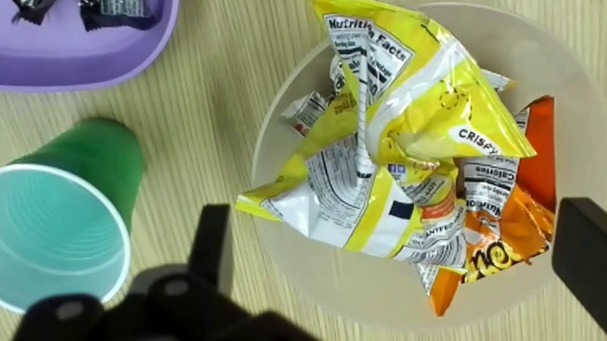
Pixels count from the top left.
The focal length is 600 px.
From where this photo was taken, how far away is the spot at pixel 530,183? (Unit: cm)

32.8 centimeters

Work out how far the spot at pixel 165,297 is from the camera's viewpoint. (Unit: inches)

4.3 inches

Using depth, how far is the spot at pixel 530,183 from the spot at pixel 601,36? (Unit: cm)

13.4 centimeters

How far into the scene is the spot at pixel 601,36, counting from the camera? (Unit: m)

0.393 meters

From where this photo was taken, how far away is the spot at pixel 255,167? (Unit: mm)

325 millimeters

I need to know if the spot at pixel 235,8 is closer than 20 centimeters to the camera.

Nope

